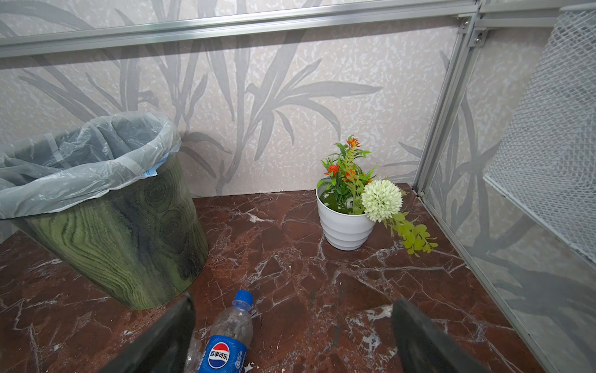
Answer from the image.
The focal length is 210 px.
Point (171, 40) has a depth from the camera of 41.0 centimetres.
From the camera's viewpoint, the closer of point (137, 79) and point (145, 321) is point (145, 321).
The estimated depth of point (349, 131) from the camera is 55.1 centimetres.
Between point (50, 200) and point (309, 218), the greater distance from the camera belongs to point (309, 218).
In the real scene, point (145, 321) and point (349, 131) are separated by 57.7 centimetres, point to point.
The camera's distance to point (57, 325) comes out to 37.8 centimetres.
Going straight from point (171, 40) to point (50, 200) covers 34.3 centimetres.
